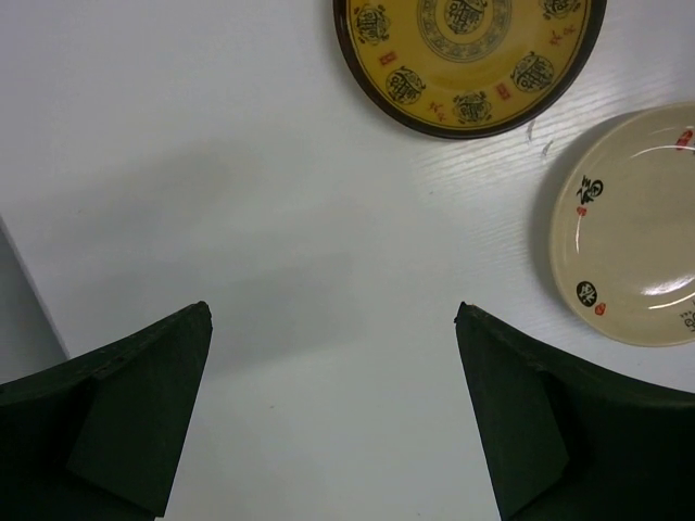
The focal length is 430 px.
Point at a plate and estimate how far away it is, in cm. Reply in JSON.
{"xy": [464, 70], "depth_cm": 25.3}
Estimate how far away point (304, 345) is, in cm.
29.8
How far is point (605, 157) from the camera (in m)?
0.259
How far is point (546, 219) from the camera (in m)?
0.275
